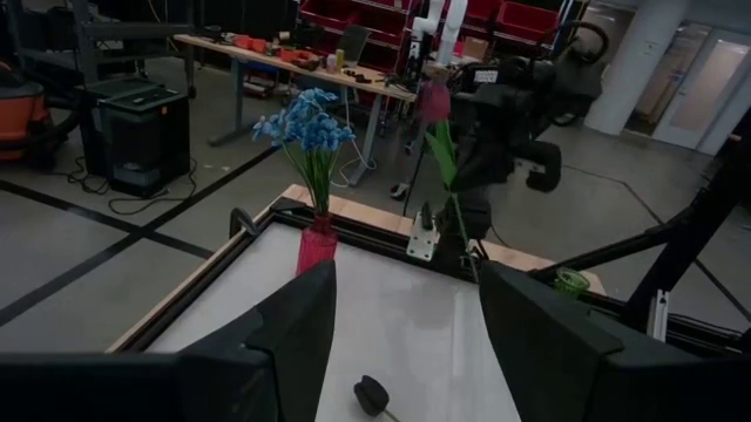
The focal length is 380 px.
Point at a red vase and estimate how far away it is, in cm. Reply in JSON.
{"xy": [319, 235], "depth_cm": 61.3}
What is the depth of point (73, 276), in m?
1.635
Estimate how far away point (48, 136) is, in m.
2.231
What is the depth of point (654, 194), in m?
4.327
